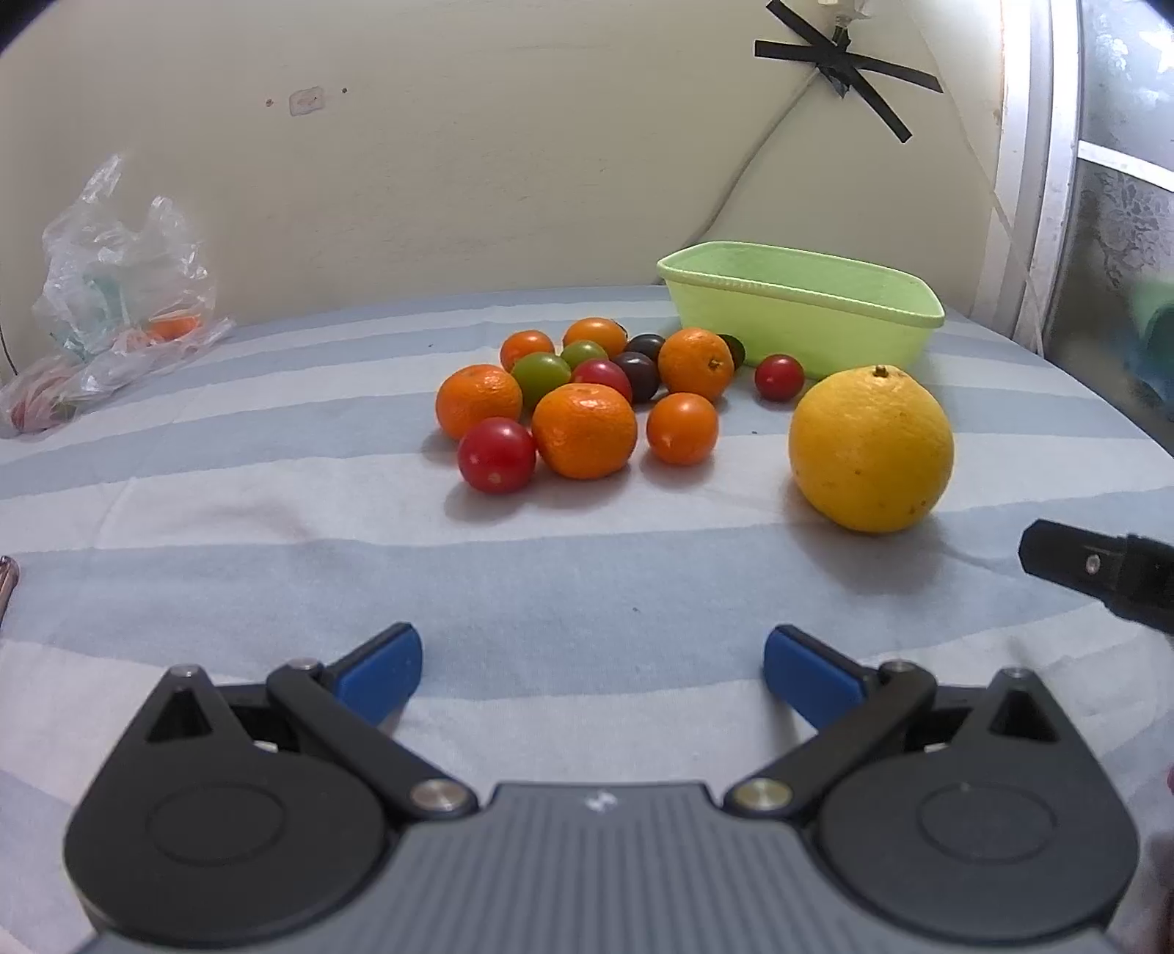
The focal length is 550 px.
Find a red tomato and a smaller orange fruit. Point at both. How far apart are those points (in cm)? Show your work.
Red tomato: at (497, 456), depth ≈ 19.8 cm
Smaller orange fruit: at (681, 428), depth ≈ 21.5 cm
Gap in the image plane ≈ 7.1 cm
Depth gap = 21.5 - 19.8 = 1.7 cm
Total distance = √(gap in the image plane² + depth gap²) = √(7.1² + 1.7²) = 7.3 cm
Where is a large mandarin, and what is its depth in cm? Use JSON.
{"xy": [584, 431], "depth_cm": 20.4}
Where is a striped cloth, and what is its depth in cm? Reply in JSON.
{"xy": [221, 514], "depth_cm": 20.0}
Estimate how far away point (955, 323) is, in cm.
44.8
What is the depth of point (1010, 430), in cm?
26.2
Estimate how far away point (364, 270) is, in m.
0.457
